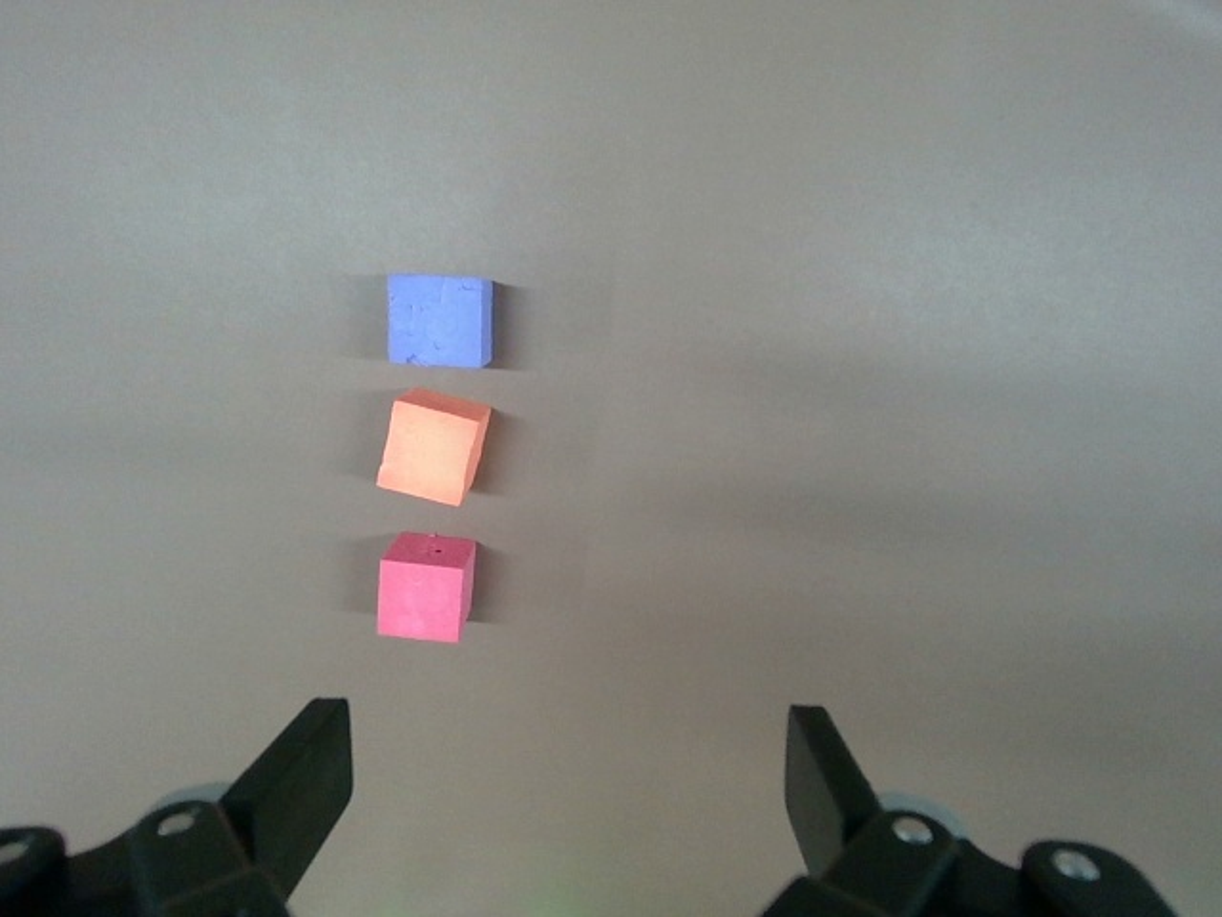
### To get rid of the pinkish-red cube located at (426, 574) with a single half-width crop, which side should I cut away, left or right?
Left.

### To push the pinkish-red cube located at (426, 574) off the nearer of the photo's left and right edges, which side of it do I poke, left or right?
Right.

